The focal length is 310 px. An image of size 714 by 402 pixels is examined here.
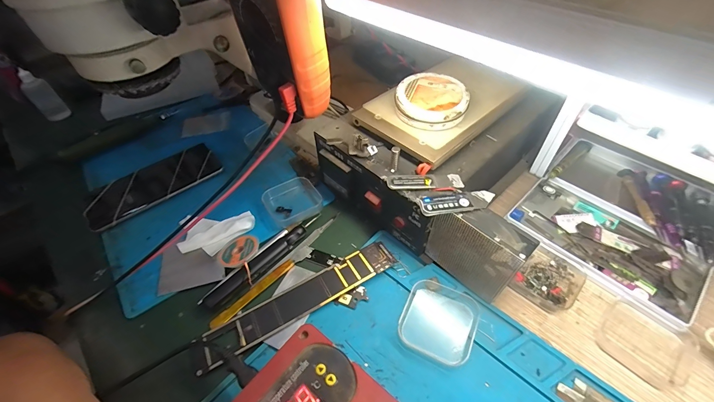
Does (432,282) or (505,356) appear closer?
(505,356)

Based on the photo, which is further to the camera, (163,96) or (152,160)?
(163,96)

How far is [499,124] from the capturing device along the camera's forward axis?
1.124ft

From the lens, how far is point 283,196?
0.399 meters

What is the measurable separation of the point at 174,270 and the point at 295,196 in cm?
15.7

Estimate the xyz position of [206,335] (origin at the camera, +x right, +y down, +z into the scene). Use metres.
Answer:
(-0.140, 0.125, 0.290)

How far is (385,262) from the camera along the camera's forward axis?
12.82 inches

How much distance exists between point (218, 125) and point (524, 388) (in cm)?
51.1

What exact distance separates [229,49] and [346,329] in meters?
0.318

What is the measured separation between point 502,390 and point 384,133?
0.825 ft

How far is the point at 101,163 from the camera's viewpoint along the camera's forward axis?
17.82 inches

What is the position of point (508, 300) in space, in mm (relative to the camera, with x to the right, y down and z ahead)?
(149, 98, 308)

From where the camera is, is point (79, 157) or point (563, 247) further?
point (79, 157)

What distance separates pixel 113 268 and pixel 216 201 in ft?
0.489

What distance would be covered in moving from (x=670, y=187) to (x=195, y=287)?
562 millimetres

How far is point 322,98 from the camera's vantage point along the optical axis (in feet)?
0.903

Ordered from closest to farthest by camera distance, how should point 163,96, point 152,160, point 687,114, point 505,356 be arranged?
point 505,356 → point 687,114 → point 152,160 → point 163,96

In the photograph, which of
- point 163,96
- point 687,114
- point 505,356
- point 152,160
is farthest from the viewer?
point 163,96

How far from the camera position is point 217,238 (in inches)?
14.02

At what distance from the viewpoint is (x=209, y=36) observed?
1.048 feet

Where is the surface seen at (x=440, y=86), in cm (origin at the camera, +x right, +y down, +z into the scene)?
(8.8, -12.0, 32.7)

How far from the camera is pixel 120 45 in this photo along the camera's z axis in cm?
27.0

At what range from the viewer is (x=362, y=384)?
21.1 centimetres
